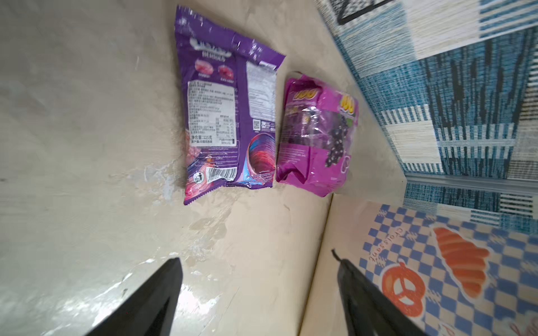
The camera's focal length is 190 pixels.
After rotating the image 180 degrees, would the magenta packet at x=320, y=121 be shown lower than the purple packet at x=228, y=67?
no
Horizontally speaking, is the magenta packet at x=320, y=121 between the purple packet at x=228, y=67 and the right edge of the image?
yes
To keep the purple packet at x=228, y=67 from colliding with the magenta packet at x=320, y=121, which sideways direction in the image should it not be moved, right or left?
right
